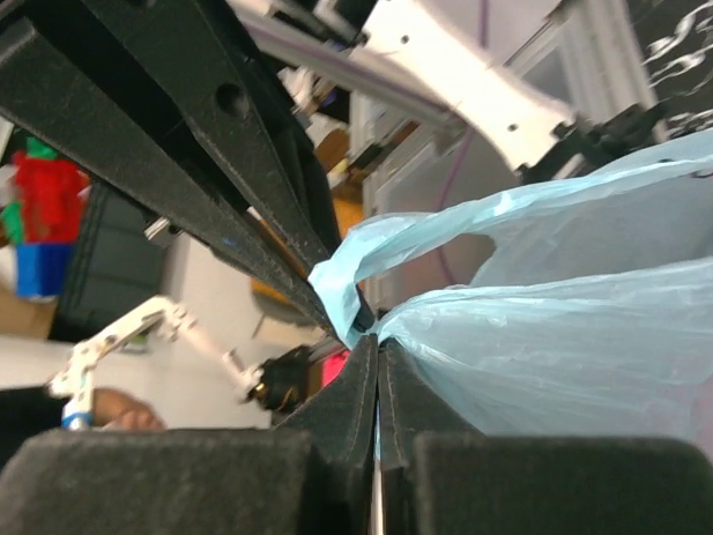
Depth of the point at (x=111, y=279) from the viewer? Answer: I'd say 1.975 metres.
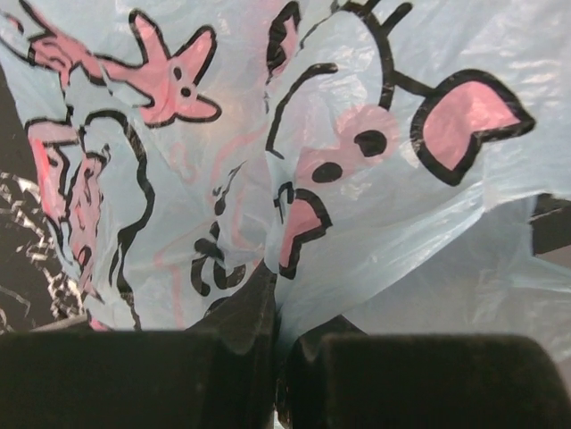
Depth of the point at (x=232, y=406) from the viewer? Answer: I'd say 0.054 metres.
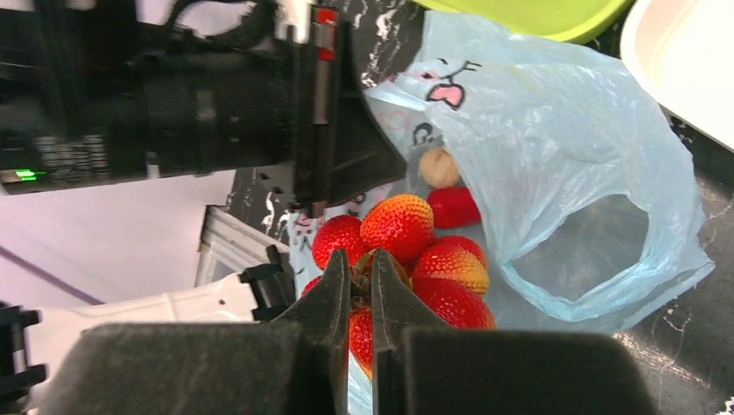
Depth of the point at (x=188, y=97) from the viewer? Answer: I'd say 0.148 metres.
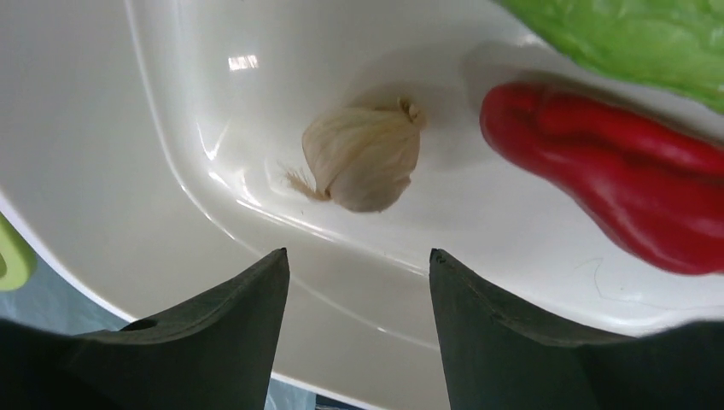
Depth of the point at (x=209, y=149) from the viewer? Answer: I'd say 0.191 metres.
